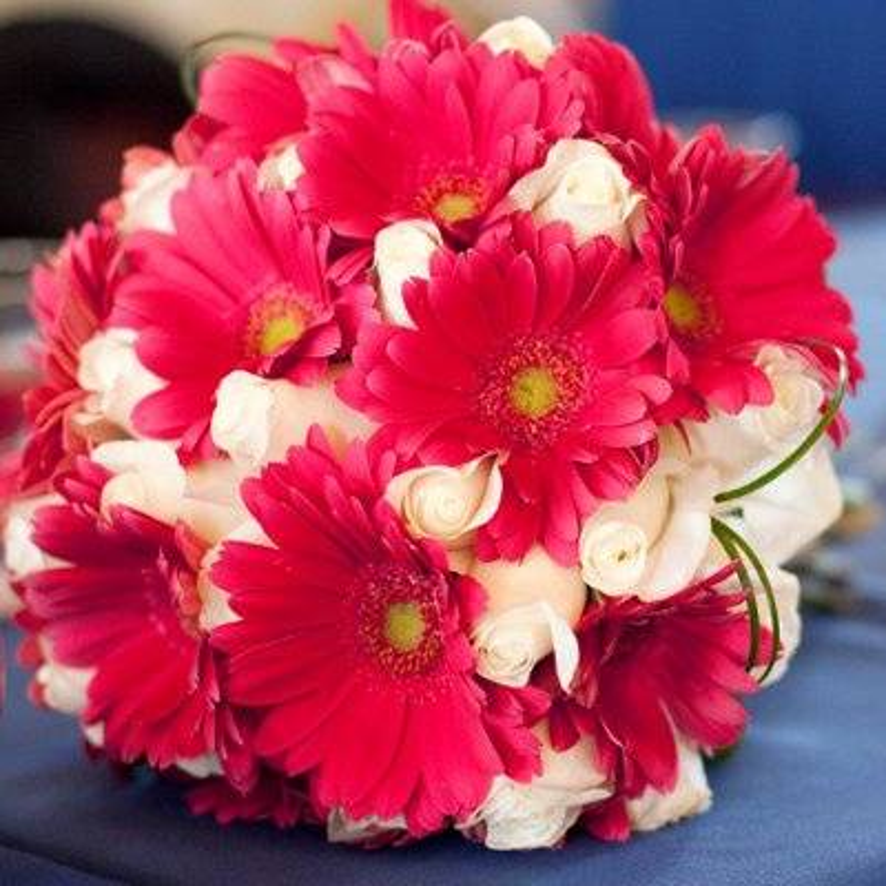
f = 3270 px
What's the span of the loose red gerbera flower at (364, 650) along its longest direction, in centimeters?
10.0 centimeters
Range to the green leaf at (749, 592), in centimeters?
85.5 centimeters
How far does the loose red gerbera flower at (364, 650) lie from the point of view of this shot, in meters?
0.844 meters
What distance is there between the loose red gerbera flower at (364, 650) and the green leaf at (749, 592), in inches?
4.0 inches
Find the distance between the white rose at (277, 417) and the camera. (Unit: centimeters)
84.4 centimeters
